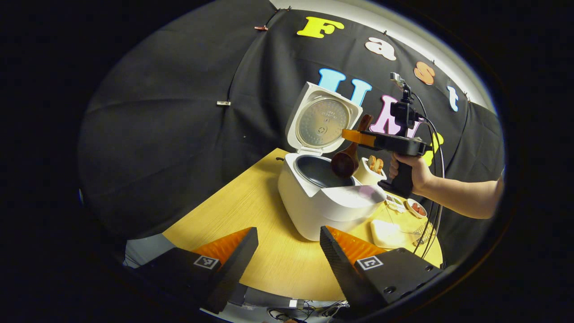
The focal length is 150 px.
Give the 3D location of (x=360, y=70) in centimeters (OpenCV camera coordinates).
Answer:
(42.3, -63.8, 59.5)

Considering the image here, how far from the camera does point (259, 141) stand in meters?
0.85

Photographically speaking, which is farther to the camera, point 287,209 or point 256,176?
point 256,176

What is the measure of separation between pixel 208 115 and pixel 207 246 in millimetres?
769

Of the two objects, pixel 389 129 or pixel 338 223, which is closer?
pixel 338 223

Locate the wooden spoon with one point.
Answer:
[347, 157]

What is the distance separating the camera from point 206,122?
0.66 metres

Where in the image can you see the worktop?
[251, 215]

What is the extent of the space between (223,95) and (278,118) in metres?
0.36

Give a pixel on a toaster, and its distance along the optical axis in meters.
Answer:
(370, 170), 0.548 meters

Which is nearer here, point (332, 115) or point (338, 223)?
point (338, 223)

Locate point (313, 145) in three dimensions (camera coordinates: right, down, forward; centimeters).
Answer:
(8.6, -7.8, 49.0)

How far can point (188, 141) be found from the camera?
0.60m

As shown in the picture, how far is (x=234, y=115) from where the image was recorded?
2.564 ft

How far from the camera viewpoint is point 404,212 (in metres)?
0.58

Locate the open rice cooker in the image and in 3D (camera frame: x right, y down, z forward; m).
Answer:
(323,197), at (0.064, 0.069, 0.257)

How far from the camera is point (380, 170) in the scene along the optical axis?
0.56 m

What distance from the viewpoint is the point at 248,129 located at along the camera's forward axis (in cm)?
82.6

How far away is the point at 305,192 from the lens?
30.6 cm

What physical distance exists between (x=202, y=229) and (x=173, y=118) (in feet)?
1.80

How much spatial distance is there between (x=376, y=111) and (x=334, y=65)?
40.0cm
